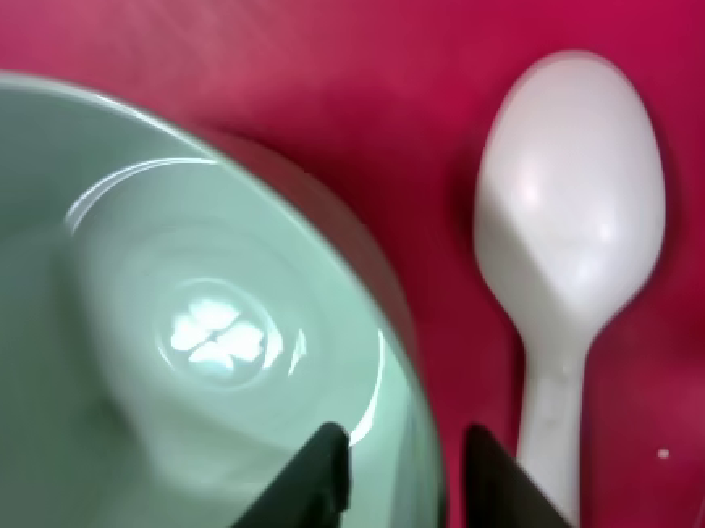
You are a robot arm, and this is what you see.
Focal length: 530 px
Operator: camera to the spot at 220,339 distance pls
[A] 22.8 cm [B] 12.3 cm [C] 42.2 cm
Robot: B
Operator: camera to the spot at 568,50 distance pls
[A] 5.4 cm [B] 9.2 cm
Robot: B
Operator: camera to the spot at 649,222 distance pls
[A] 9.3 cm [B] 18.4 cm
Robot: A
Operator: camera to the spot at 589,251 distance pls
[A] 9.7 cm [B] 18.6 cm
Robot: A
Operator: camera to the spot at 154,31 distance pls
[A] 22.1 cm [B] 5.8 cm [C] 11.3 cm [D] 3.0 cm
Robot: C
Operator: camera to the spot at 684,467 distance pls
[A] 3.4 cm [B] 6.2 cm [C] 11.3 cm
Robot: C
